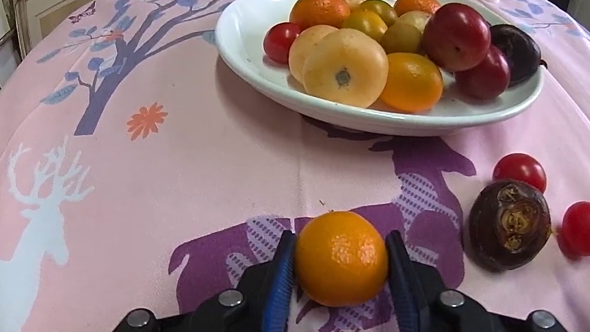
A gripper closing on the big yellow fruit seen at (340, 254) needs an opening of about 3 centimetres.
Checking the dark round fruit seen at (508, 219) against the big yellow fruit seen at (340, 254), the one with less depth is the big yellow fruit.
